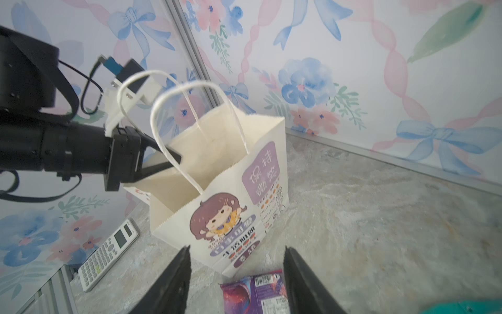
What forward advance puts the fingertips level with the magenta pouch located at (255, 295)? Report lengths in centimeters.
Roughly 12.7 cm

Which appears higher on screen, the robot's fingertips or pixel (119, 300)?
The robot's fingertips

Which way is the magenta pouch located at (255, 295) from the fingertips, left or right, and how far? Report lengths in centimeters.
2.8 cm right

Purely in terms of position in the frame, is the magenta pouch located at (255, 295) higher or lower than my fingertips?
Lower

